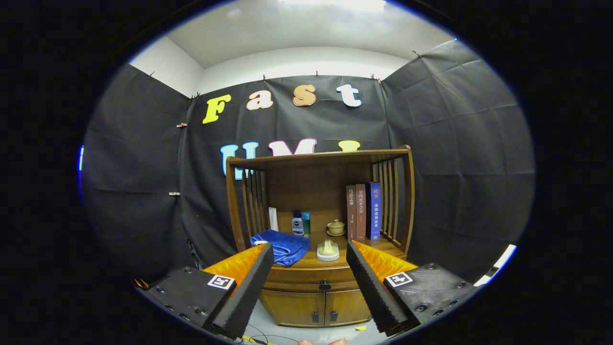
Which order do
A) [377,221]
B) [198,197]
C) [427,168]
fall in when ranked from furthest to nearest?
1. [198,197]
2. [427,168]
3. [377,221]

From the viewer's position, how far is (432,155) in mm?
780

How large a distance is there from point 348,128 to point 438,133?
685mm

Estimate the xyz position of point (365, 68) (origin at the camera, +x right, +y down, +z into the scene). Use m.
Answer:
(0.610, -1.390, 1.225)

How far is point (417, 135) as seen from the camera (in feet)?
2.93

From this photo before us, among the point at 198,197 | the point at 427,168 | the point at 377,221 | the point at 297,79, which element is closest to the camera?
the point at 377,221

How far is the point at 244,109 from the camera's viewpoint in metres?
1.11

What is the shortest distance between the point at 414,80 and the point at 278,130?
122.6cm

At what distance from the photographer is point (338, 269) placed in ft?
1.28

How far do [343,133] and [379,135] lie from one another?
0.30 m

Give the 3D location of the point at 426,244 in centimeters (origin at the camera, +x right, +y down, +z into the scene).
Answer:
(80.4, 51.7, 76.7)

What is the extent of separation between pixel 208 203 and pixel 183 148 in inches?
24.07

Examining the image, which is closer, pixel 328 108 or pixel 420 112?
pixel 420 112

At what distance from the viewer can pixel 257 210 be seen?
632 millimetres

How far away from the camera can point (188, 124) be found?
3.462ft

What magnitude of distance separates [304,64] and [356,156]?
150.2 centimetres

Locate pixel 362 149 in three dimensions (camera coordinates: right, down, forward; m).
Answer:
(0.391, -0.255, 1.117)

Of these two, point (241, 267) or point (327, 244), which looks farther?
point (327, 244)

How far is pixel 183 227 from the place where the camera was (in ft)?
3.11

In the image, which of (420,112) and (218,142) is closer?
(420,112)

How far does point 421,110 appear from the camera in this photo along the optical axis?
82.2 centimetres

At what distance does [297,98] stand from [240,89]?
586mm

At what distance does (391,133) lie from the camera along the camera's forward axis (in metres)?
1.12
